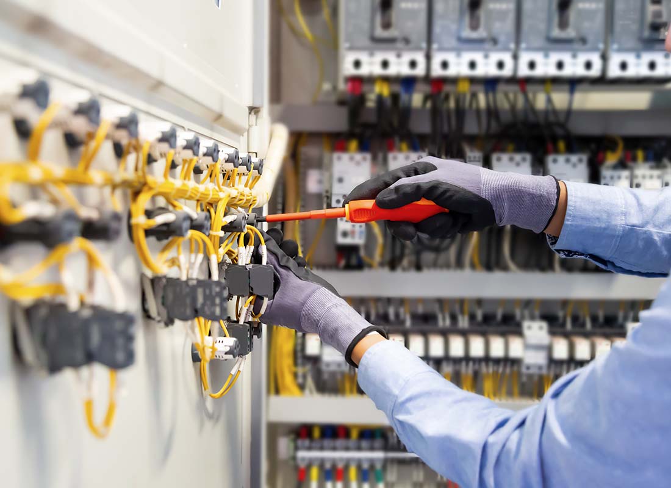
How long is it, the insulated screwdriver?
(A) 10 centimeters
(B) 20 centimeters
B

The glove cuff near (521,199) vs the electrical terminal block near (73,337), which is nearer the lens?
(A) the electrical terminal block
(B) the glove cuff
A

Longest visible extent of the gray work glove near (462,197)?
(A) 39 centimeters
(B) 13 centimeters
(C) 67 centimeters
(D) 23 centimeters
D

